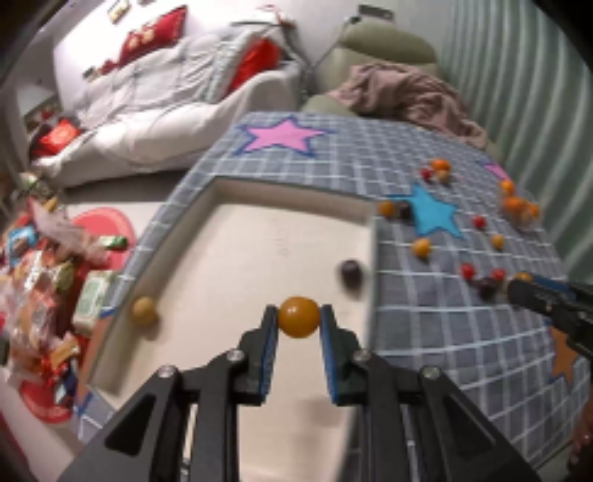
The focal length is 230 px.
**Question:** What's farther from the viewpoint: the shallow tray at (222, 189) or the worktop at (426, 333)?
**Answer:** the shallow tray

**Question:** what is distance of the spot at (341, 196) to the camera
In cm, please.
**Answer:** 25.9 centimeters

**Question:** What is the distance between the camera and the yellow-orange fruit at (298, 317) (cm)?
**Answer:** 10.9 centimeters

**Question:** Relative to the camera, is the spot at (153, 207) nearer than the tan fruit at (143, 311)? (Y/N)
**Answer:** N

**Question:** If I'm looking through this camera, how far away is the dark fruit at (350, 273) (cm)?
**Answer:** 20.1 centimeters

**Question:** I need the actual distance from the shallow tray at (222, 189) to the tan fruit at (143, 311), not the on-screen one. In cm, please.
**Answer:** 18.5 centimeters

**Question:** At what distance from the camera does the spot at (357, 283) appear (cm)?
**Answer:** 20.9 centimeters

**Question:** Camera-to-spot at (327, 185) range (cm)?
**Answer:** 32.1 centimeters

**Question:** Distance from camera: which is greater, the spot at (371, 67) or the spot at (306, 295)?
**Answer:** the spot at (371, 67)

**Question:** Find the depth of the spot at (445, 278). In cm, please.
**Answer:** 22.2 centimeters

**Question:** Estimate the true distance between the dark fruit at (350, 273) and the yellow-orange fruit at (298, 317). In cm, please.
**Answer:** 10.4 centimeters

